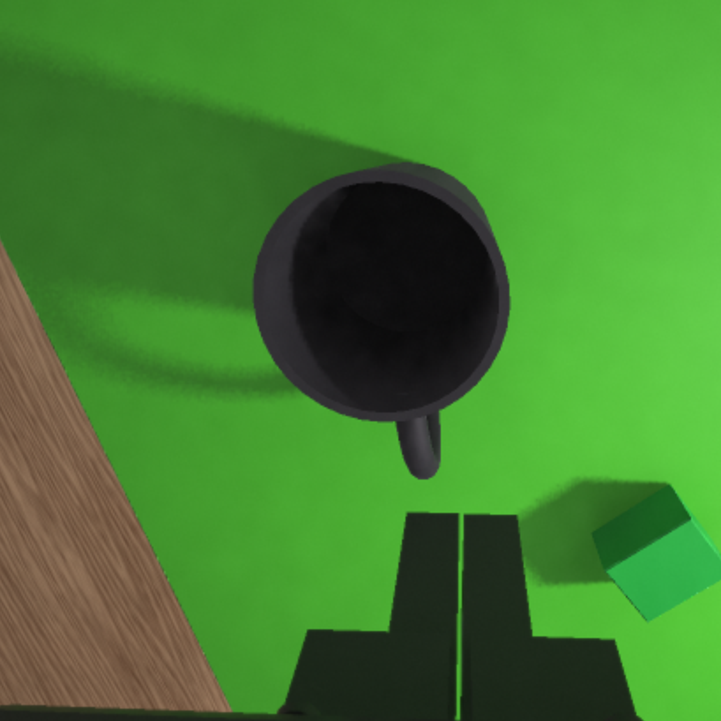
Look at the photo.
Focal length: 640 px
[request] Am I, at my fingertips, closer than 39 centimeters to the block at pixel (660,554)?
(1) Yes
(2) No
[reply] 1
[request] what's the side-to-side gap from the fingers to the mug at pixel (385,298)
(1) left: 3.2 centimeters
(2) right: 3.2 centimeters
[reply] 1
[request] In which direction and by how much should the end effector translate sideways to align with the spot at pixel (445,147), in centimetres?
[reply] left: 0.8 centimeters
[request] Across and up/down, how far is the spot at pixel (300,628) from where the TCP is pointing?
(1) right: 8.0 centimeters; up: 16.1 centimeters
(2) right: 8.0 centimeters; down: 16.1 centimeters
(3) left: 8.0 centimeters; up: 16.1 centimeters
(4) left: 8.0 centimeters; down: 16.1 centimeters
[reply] 4
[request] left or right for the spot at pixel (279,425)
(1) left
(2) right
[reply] 1
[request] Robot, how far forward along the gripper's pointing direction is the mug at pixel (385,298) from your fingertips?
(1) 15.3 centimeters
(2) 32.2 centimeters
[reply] 1
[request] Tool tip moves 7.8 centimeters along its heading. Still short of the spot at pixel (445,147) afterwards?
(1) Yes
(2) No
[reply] 1
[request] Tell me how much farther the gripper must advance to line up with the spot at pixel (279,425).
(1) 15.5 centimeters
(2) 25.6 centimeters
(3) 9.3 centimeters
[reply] 1
